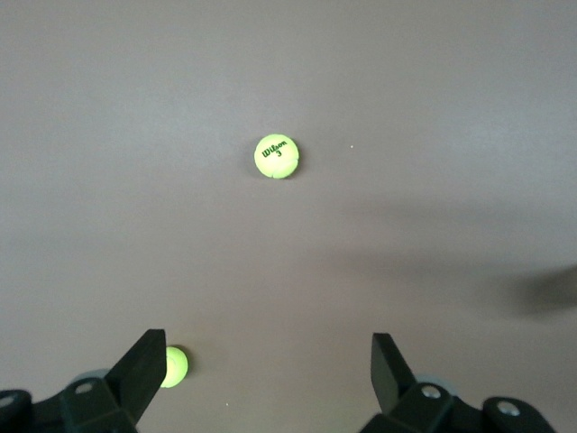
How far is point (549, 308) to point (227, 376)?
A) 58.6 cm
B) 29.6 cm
A
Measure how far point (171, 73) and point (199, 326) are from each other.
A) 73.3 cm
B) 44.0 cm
B
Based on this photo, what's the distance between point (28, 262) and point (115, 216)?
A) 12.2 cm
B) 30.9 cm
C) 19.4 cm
C
